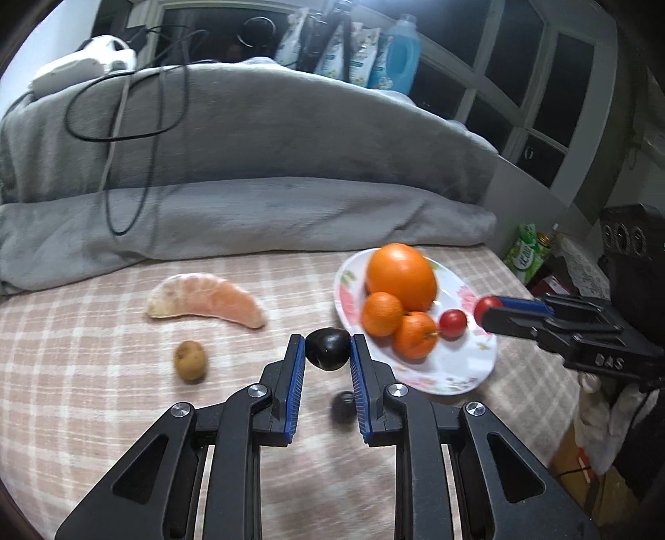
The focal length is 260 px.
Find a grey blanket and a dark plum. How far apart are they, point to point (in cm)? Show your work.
Grey blanket: pixel (249, 165), depth: about 26.2 cm
Dark plum: pixel (327, 348), depth: about 11.6 cm
Difference across the image: about 18.2 cm
Depth difference = 26.2 - 11.6 = 14.6 cm
Distance = sqrt(difference across the image^2 + depth difference^2) = sqrt(18.2^2 + 14.6^2) = 23.3 cm
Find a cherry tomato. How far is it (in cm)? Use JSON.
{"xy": [453, 323], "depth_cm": 23.2}
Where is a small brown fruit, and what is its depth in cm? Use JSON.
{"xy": [190, 360], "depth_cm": 15.0}
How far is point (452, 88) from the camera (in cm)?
100.4
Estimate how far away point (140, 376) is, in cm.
14.6
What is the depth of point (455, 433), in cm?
6.4
